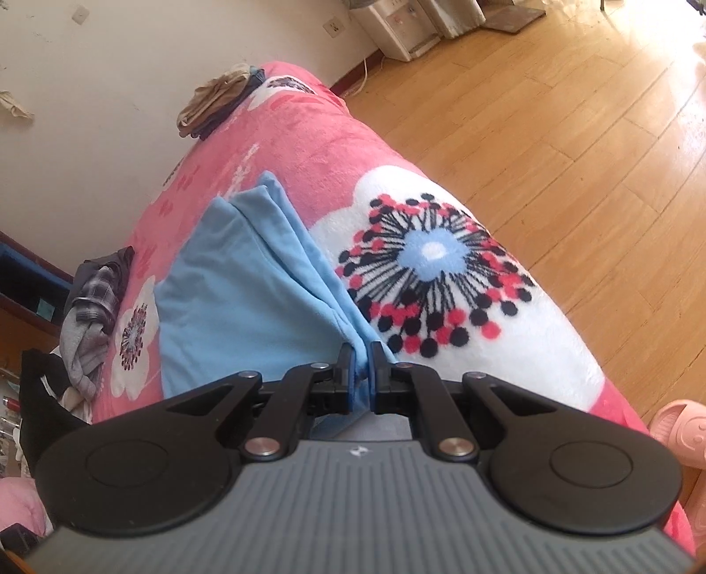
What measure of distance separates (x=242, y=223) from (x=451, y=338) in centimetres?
22.0

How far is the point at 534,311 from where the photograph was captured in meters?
0.17

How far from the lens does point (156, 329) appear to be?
41.7cm

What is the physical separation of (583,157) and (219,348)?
2.812 ft

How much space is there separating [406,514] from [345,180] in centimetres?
26.9

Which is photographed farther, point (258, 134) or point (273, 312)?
point (258, 134)

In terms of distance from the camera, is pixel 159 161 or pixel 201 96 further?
pixel 159 161

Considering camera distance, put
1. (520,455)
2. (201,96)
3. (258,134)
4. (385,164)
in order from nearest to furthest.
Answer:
(520,455)
(385,164)
(258,134)
(201,96)

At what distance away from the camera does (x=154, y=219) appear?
0.74 meters

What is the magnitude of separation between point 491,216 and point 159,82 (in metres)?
1.60

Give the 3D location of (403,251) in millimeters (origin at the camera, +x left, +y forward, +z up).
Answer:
(-29, 210, 15)

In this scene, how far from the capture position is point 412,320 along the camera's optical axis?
18.2 cm

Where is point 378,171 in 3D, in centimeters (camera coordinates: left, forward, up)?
(-1.7, 27.9, 9.1)

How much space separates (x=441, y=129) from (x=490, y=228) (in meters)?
0.45

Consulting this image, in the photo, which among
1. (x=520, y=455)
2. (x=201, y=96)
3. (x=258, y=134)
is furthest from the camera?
(x=201, y=96)

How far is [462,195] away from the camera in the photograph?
32.40 inches

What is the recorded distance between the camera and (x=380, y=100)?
1.30 meters

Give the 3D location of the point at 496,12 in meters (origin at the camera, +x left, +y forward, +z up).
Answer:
(-0.676, 1.128, 1.290)

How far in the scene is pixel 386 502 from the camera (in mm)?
44

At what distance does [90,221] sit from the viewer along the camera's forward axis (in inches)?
58.16

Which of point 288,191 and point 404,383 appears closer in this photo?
point 404,383

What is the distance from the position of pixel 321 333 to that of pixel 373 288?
44 millimetres

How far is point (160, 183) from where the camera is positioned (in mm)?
1541
